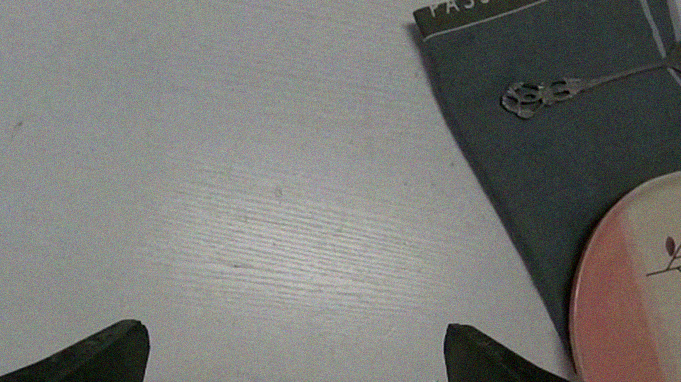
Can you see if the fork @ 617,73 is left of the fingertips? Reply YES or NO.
NO.
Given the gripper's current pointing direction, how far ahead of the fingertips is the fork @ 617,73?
25.9 centimeters.
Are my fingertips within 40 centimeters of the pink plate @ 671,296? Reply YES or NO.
YES.
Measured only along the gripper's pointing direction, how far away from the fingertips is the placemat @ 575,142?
21.3 centimeters.
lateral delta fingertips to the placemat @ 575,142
17.7 centimeters to the right.
